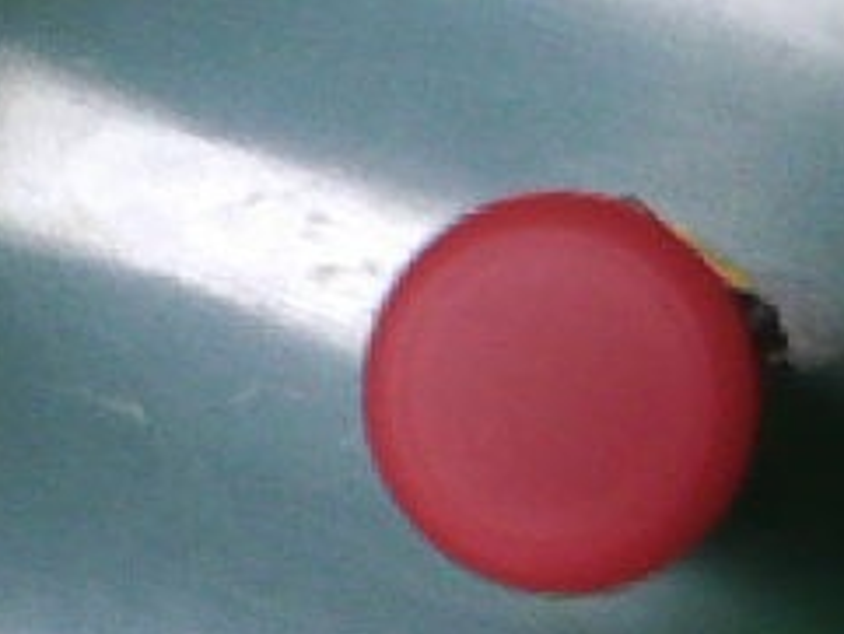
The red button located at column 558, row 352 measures 3.0 centimetres across.
